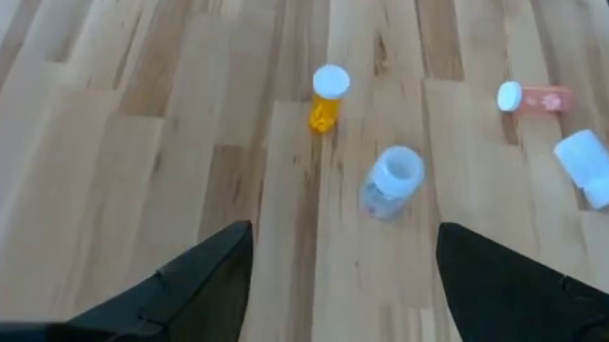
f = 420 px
which way vertically in the image should the gripper go to move toward the white cap at pixel (331, 78), down or up? up
Vertically in the image, from the white bottle at pixel (397, 172) to the white cap at pixel (331, 78): up or down? up
gripper needs to avoid the white bottle at pixel (397, 172) — move left or right? left
fingertips past the white cap at pixel (331, 78) after moving the gripper 42 cm forward? yep
